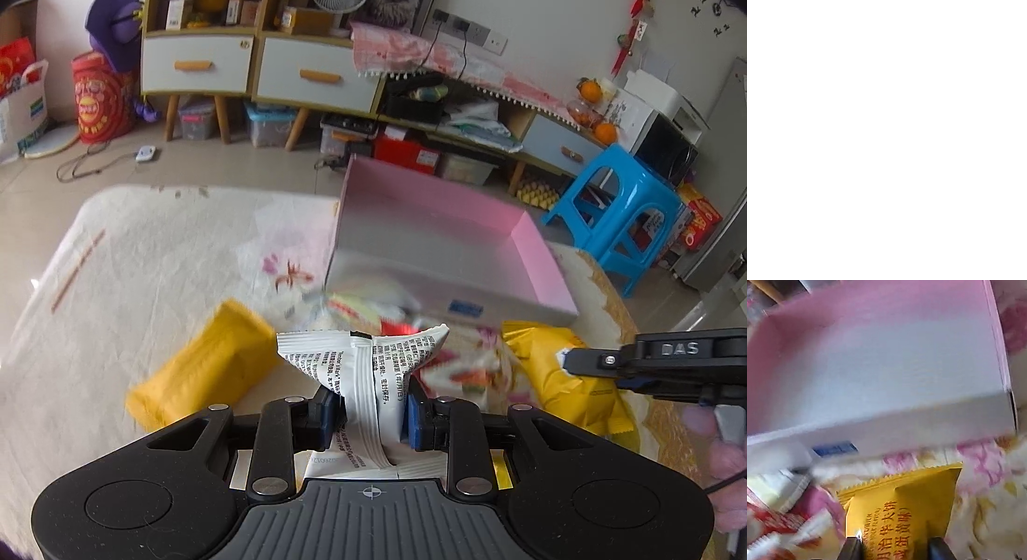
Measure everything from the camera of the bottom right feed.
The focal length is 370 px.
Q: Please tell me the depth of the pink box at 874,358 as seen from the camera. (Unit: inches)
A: About 13.2 inches.
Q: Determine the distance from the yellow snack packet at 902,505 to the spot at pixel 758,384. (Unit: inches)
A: Best guess: 11.0 inches.
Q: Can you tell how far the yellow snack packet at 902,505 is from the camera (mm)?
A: 128 millimetres.
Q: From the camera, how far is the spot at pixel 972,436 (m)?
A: The spot at pixel 972,436 sits about 0.232 metres away.
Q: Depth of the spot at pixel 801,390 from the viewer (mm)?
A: The depth is 349 millimetres.
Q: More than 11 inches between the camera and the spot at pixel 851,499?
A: no
